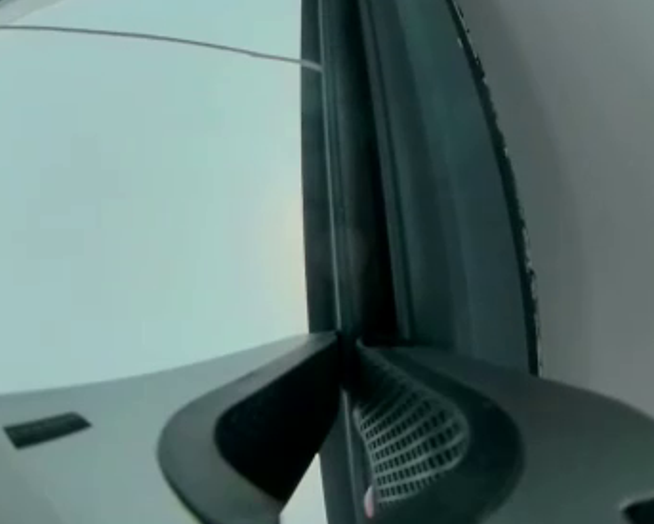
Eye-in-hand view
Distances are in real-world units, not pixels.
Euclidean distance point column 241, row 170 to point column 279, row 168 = 3.3cm.
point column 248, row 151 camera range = 23.0cm.
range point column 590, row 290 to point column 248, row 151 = 27.2cm.
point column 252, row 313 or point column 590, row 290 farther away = Point column 252, row 313.
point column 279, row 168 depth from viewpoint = 22.8cm.
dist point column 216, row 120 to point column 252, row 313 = 17.0cm.
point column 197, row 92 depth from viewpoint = 23.2cm.
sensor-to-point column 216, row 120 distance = 23.1cm.
